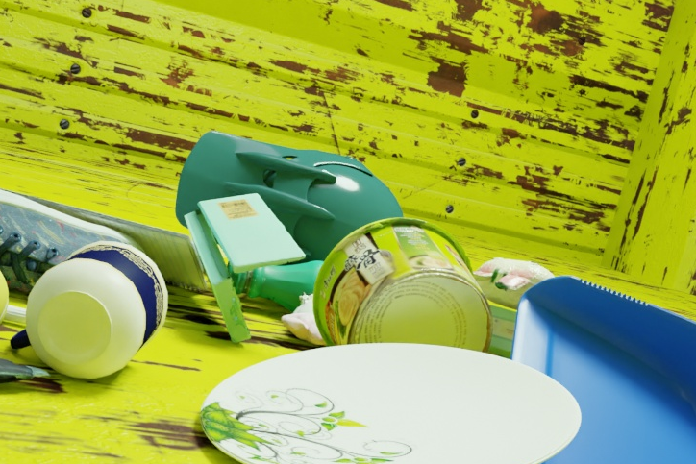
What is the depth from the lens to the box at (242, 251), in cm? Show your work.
Opposite edges: (195, 210), (248, 339)
Physical span across the view ≈ 13.4 cm
Span in pixels = √((248 − 195)² + (339 − 210)²) = 139 px
Focal length ≈ 880 px
Distance = focal length × physical span / span in pixels = 880 × 13.4 / 139 = 84.8 cm
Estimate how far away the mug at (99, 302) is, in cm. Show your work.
Opposite edges: (129, 244), (60, 373)
Physical span across the view ≈ 10.0 cm
Span in pixels = √((129 − 60)² + (373 − 244)²) = 146 px
Distance = focal length × physical span / span in pixels = 880 × 10.0 / 146 = 60.3 cm
